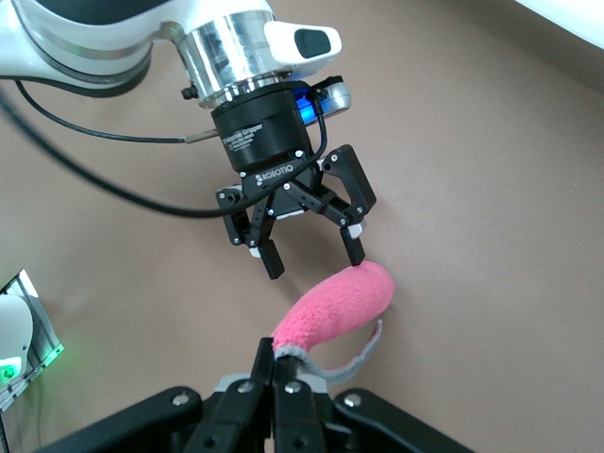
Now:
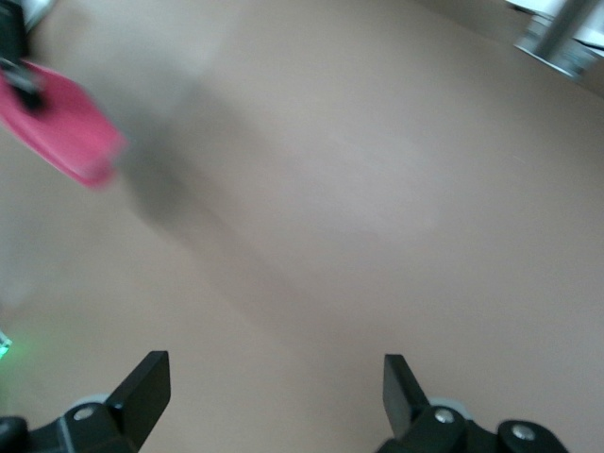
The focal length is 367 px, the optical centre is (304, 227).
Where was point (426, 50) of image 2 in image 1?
[547, 107]
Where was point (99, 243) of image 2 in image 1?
[170, 259]
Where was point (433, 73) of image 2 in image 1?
[554, 131]
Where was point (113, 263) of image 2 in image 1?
[183, 282]
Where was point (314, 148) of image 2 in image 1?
[416, 192]
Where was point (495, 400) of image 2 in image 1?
out of view
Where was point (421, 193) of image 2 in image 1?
[532, 255]
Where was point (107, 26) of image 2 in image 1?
hidden
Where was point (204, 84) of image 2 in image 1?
hidden
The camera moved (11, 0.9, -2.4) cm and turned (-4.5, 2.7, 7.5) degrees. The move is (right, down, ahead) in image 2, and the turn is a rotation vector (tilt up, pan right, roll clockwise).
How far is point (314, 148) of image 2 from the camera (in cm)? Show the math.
In image 1: (416, 192)
Lens distortion: small
Without the rotation = (416, 192) rotated by (4.5, -2.7, -7.5) degrees = (391, 150)
Parallax in x = 391 - 314 = 77 px
Pixels from centre = 391 - 304 = 87 px
Depth = (focal length * move right - pixels from centre * move ahead) / parallax = (367 * 11 - 87 * (-2.4)) / 77 = (4037 - (-208.8)) / 77 = 4245.8 / 77 = 55.1 cm
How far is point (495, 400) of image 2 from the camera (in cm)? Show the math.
In image 1: out of view, so can't triangulate
Depth by eye ≈ 45.7 cm
